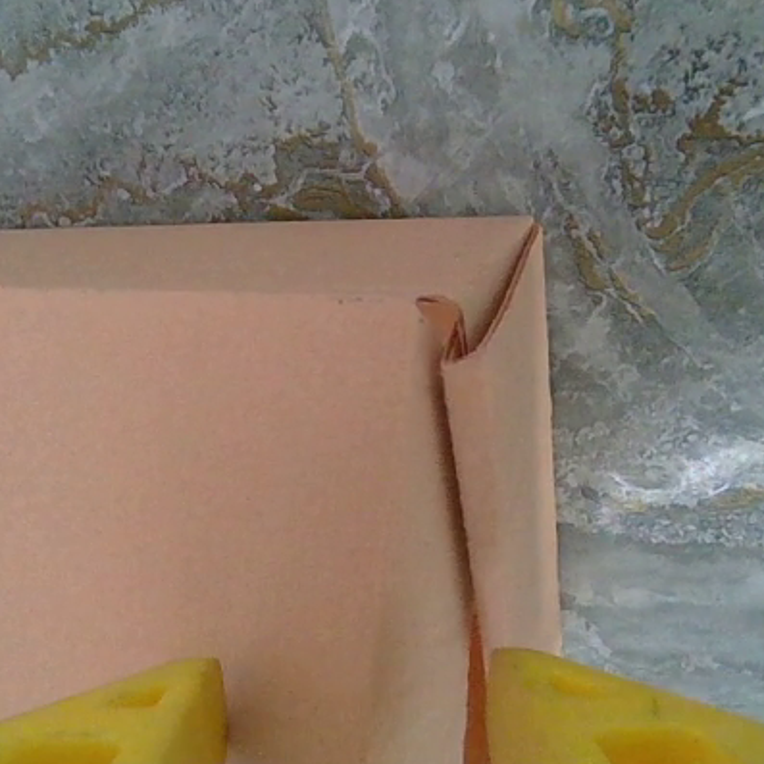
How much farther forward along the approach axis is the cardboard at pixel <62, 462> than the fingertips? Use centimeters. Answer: approximately 2.9 cm
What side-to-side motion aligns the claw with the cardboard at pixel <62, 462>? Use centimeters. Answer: 4.4 cm left
